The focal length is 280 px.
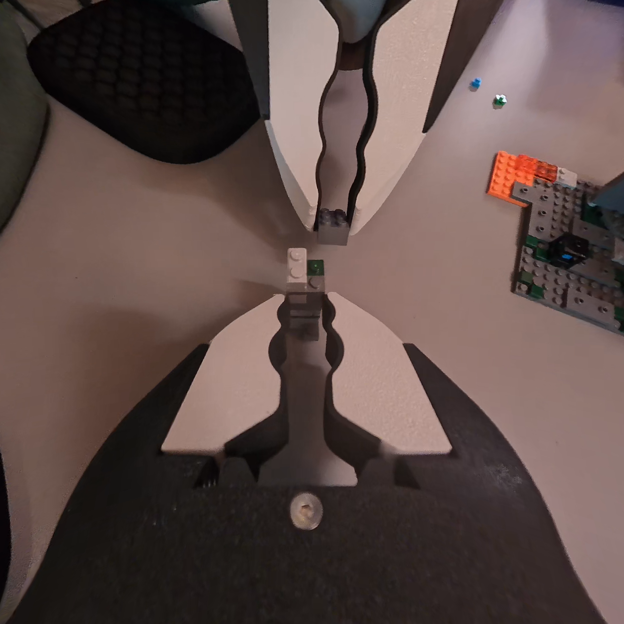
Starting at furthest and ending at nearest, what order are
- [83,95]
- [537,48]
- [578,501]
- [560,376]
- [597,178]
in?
[537,48] → [597,178] → [83,95] → [560,376] → [578,501]

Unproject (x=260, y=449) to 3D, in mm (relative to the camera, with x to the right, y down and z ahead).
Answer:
(-13, 35, 70)

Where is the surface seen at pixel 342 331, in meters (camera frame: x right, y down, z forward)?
(0.011, 0.007, 0.101)

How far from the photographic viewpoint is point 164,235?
0.621 ft

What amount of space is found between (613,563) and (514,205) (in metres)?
0.23

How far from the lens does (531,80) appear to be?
28.5 centimetres

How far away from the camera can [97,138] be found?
212mm

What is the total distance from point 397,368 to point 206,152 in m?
0.21

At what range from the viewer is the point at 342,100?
0.25m

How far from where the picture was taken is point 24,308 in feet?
0.54

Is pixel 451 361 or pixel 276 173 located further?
pixel 276 173

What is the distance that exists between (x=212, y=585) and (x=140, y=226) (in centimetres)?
20.7

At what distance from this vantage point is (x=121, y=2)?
0.792ft

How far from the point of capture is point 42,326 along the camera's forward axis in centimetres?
16.1

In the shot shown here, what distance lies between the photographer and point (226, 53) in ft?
0.76

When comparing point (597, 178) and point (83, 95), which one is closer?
point (83, 95)

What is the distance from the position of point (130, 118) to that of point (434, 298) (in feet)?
0.82

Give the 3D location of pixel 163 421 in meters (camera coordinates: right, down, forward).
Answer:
(-0.037, 0.027, 0.068)

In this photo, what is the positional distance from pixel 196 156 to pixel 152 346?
0.474 feet

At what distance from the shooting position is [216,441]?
0.06 meters

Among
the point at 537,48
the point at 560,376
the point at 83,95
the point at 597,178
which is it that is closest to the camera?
the point at 560,376

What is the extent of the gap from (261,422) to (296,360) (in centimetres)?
10.1

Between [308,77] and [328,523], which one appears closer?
[328,523]
